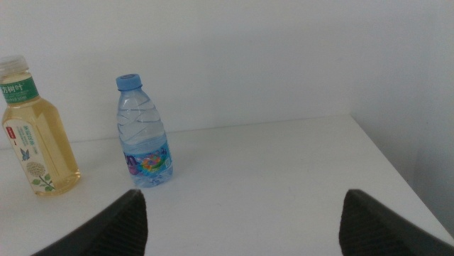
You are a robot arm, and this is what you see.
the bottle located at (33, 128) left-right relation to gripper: left
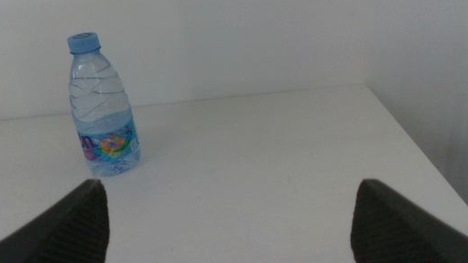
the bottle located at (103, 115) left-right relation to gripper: left
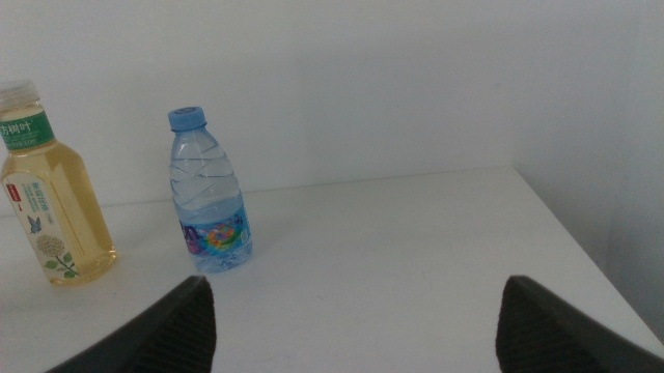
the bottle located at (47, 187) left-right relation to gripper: left
